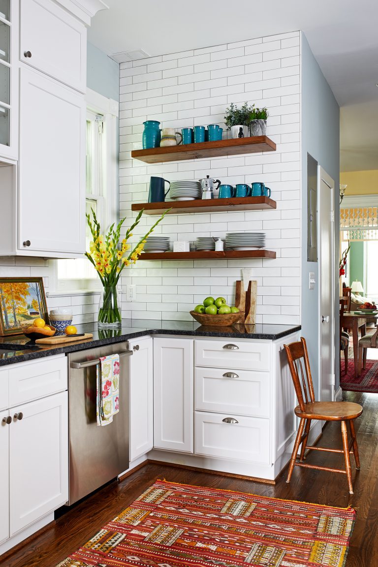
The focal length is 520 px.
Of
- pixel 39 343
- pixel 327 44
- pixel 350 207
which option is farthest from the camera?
pixel 350 207

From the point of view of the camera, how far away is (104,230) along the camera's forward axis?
4043 mm

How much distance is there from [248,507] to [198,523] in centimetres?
33

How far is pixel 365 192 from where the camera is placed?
9.39m

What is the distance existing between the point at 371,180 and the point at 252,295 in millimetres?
6637

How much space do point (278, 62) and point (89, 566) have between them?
3305mm

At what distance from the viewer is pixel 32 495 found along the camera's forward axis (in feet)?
7.69

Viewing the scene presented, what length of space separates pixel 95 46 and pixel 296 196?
1875 millimetres

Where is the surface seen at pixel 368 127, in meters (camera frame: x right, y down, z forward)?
(2.18, -1.89, 6.30)

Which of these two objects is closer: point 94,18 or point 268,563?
point 268,563

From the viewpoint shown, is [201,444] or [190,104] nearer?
[201,444]

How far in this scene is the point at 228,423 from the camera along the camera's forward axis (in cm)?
319

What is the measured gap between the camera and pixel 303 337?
3.67 meters

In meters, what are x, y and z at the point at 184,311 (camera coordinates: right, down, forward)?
(-0.03, 0.22, 4.02)

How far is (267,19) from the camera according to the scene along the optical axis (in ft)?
11.4

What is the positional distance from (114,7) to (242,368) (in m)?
2.41

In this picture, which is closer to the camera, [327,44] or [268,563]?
[268,563]

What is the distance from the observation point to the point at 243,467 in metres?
3.21

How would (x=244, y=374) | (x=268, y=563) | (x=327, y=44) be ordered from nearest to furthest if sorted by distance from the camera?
(x=268, y=563), (x=244, y=374), (x=327, y=44)

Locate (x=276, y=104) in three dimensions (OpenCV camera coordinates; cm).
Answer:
(62, -127, 368)

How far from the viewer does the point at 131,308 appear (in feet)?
13.9

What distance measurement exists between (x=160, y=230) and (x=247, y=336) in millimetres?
1372

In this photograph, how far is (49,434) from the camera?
8.03 feet
